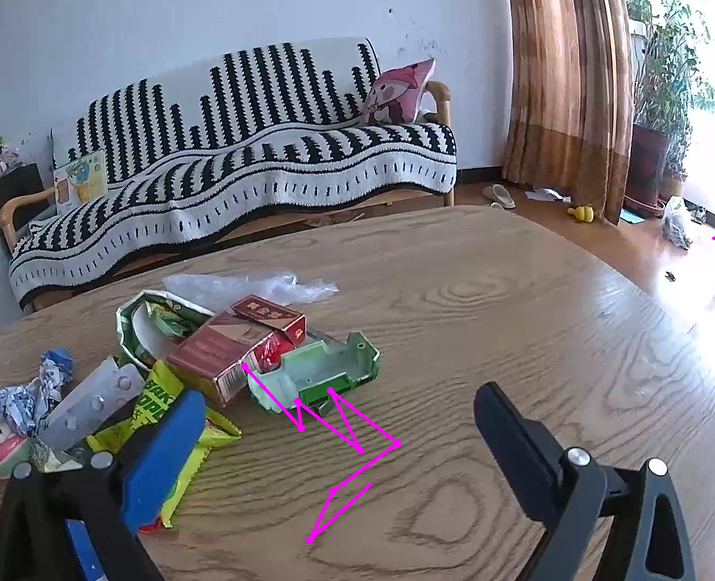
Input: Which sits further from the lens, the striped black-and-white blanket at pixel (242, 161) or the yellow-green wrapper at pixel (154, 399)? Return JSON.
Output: {"result": "striped black-and-white blanket"}
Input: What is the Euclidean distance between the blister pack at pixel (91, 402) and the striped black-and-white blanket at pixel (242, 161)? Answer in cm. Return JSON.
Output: {"result_cm": 83.9}
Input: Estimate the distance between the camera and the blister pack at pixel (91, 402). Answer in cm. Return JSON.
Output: {"result_cm": 17.4}
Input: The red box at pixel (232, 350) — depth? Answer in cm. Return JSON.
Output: {"result_cm": 20.2}
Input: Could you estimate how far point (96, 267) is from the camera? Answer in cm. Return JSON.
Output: {"result_cm": 77.3}
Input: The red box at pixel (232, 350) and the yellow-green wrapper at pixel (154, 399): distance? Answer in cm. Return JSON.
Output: {"result_cm": 6.2}
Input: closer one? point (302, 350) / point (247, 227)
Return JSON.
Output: {"result": "point (302, 350)"}
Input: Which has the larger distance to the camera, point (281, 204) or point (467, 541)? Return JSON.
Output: {"result": "point (281, 204)"}
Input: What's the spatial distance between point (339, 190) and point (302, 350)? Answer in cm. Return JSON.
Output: {"result_cm": 80.7}
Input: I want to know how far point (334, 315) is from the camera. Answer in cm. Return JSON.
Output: {"result_cm": 29.7}
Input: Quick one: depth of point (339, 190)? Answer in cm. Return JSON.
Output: {"result_cm": 94.1}
